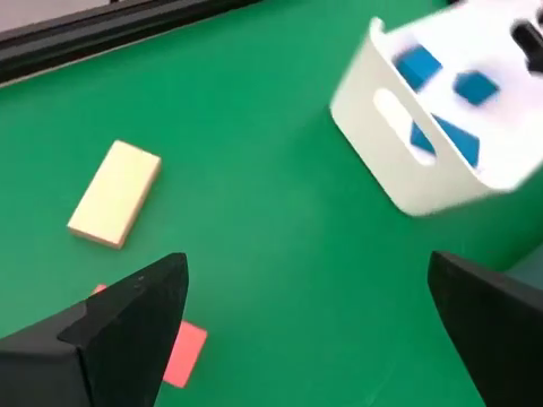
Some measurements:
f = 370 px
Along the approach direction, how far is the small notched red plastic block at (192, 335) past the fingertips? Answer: ~5.7 centimetres
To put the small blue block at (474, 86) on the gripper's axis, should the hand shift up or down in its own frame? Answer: up
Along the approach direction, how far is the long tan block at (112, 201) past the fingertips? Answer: ~10.4 centimetres
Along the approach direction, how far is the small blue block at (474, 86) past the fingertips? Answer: ~26.2 centimetres
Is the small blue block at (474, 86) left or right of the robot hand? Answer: right
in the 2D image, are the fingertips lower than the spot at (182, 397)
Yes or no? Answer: no
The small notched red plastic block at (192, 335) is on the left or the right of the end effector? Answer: left
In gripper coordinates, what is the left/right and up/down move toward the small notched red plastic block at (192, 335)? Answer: left 5.1 centimetres, down 7.0 centimetres
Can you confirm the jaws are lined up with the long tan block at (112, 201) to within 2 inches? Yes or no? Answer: no
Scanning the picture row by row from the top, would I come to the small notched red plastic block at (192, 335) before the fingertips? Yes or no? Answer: no
